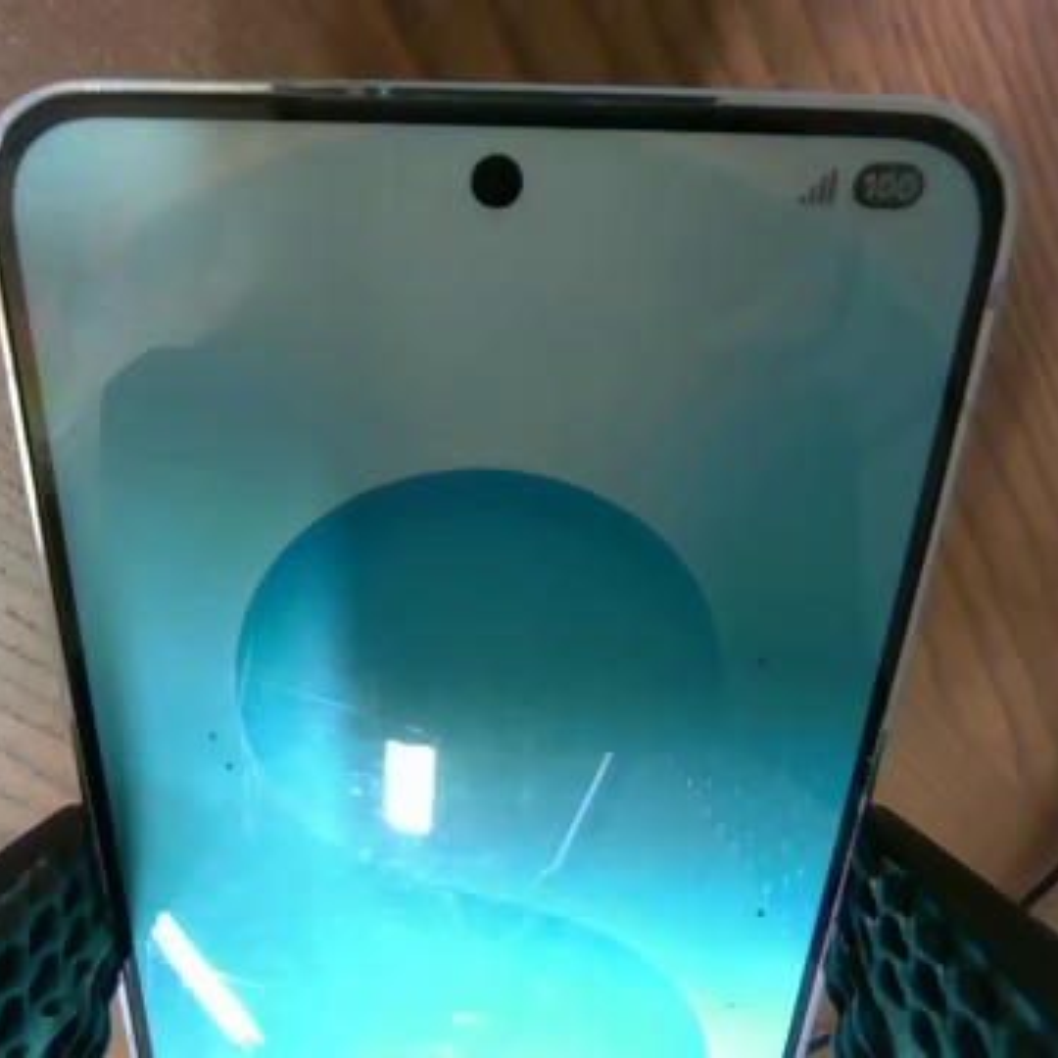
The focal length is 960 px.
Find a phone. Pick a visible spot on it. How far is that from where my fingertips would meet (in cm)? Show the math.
Where the fingertips would meet: at (450, 868), depth ≈ 9.5 cm
Phone: at (495, 362), depth ≈ 6.9 cm
Forward = object depth − fingertip depth = 6.9 − 9.5 = -2.6 cm
Right of the fingertips ≈ 0.3 cm
Down from the fingertips ≈ -4.6 cm
Total distance = √(forward² + right² + down²) = √((-2.6)² + 0.3² + (-4.6)²) = 5.3 cm
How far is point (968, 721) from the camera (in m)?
0.363
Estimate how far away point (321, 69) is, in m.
0.178
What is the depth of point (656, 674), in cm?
7.9
